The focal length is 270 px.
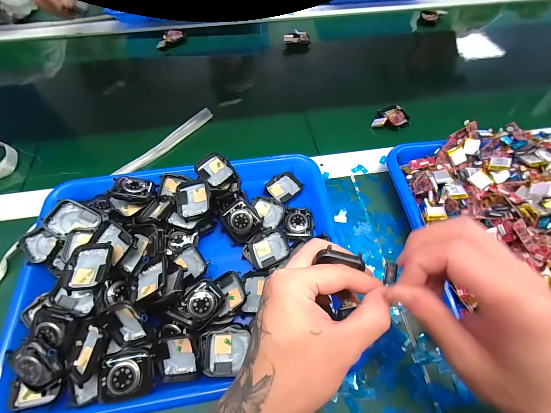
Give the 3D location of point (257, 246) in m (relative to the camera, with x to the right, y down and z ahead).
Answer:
(-0.021, 0.046, 0.306)

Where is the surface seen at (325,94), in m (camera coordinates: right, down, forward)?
(0.276, -0.612, 1.464)

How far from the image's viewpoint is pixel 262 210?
334mm

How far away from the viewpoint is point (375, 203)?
13.91 inches

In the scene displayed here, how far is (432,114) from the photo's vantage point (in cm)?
113.6

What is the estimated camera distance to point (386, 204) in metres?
0.353

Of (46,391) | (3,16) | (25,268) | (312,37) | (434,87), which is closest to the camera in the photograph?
(46,391)

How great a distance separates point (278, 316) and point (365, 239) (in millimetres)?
197

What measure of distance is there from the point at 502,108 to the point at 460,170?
119.3cm

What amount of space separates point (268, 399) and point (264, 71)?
5.201 ft

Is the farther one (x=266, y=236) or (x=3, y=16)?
(x=3, y=16)

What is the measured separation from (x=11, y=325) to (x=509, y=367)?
1.260ft

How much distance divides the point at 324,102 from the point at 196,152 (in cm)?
76.2

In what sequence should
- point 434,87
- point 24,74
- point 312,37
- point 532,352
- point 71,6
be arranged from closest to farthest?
point 532,352 → point 71,6 → point 24,74 → point 434,87 → point 312,37

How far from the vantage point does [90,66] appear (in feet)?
5.378

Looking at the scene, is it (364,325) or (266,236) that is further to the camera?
(266,236)

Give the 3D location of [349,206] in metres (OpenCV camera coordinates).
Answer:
(0.096, 0.000, 0.347)

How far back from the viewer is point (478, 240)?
161mm

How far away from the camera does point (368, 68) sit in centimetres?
125.7

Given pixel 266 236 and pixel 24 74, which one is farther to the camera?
pixel 24 74

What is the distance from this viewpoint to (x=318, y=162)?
38.3 centimetres

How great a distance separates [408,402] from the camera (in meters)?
0.249

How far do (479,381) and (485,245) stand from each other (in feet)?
0.257
